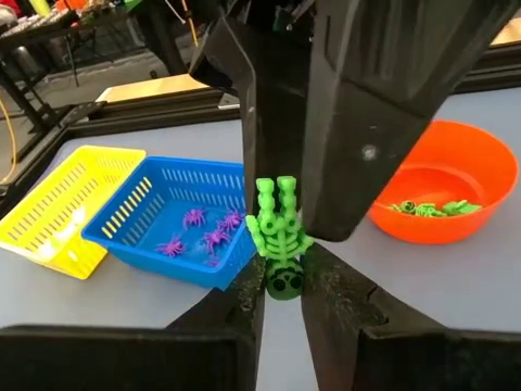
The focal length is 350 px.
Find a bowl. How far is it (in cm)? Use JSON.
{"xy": [458, 166], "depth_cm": 31.5}
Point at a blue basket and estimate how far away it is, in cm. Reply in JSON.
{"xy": [172, 186], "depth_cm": 38.6}
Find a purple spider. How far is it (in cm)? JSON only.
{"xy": [193, 218], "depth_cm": 36.5}
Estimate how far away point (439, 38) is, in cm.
7.4
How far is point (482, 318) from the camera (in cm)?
23.1
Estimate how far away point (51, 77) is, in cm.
366.3
